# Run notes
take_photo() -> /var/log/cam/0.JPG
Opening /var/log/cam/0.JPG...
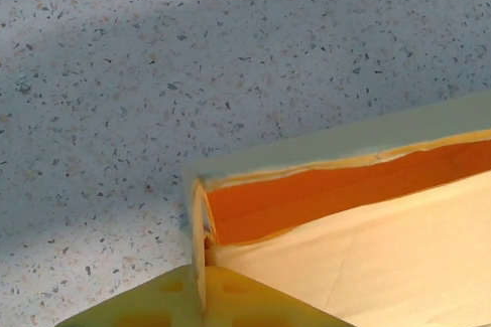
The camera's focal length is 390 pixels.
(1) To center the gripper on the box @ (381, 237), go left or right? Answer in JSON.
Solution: {"value": "right"}
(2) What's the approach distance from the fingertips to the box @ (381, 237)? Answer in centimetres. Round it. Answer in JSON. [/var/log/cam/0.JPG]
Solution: {"value_cm": 6}
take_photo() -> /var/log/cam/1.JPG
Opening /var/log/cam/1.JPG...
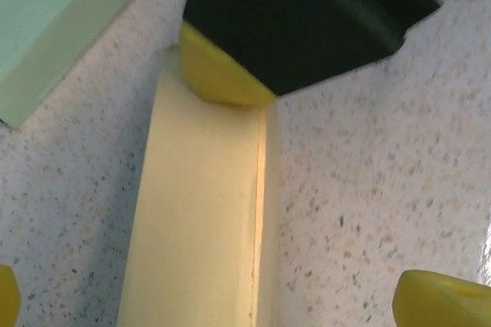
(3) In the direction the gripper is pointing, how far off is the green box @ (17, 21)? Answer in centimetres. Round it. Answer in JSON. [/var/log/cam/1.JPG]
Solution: {"value_cm": 23}
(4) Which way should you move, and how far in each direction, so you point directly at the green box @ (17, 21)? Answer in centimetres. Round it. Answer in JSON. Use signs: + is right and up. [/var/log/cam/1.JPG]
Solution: {"right_cm": -14, "up_cm": 2}
